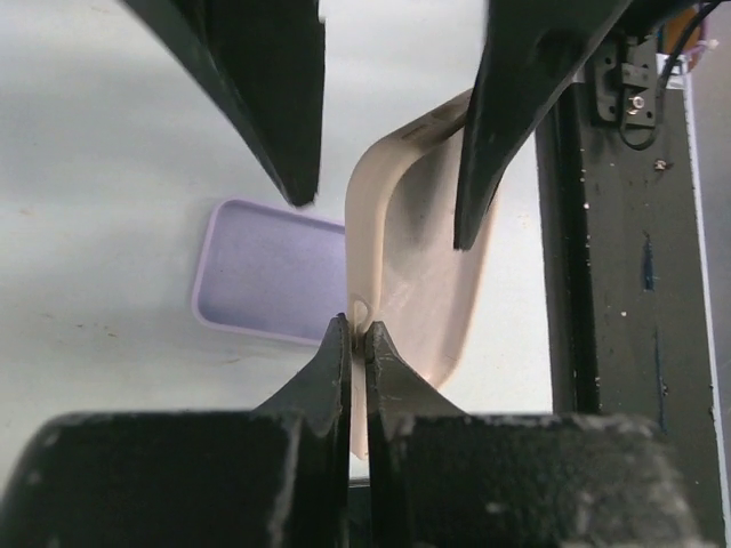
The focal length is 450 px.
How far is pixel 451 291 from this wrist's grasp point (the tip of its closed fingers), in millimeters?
49

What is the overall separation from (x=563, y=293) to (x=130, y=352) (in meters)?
0.293

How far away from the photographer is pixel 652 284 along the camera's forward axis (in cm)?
35.1

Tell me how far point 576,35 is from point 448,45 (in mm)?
269

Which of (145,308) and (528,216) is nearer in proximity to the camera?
(145,308)

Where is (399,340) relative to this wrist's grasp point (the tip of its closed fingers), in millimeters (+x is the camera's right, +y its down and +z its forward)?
(13, 7, 22)

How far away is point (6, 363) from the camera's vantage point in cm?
21.9

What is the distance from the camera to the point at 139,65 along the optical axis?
0.249m

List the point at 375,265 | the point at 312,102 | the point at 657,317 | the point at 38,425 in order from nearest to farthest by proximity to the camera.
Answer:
the point at 312,102
the point at 375,265
the point at 38,425
the point at 657,317

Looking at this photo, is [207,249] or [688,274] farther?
[688,274]

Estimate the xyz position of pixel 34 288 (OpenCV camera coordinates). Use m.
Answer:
(-0.171, 0.005, 0.225)

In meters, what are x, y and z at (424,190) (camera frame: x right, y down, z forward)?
(0.017, -0.027, 0.139)

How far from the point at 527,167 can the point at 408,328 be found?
8.35 inches

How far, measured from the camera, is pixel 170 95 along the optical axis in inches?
9.96

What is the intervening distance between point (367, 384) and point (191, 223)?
0.639 ft

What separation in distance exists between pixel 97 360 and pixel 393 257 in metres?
0.181

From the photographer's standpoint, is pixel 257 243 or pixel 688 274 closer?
pixel 257 243

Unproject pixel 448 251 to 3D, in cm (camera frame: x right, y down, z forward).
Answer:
(2.9, -1.0, 16.5)

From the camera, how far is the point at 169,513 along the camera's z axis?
0.101ft

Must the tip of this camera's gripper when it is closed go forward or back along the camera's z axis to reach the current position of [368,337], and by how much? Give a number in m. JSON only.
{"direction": "back", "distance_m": 0.021}

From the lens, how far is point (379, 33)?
0.977 ft

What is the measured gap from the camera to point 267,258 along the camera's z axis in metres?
0.263

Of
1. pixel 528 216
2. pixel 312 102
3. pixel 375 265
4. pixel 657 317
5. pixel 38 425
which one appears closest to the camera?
pixel 312 102

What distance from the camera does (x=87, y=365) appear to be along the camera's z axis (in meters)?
0.230

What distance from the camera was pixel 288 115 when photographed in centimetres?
10.3

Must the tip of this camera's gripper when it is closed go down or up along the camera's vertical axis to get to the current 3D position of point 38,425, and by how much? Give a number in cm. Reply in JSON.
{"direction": "down", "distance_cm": 5.6}

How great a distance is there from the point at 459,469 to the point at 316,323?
24.0 centimetres
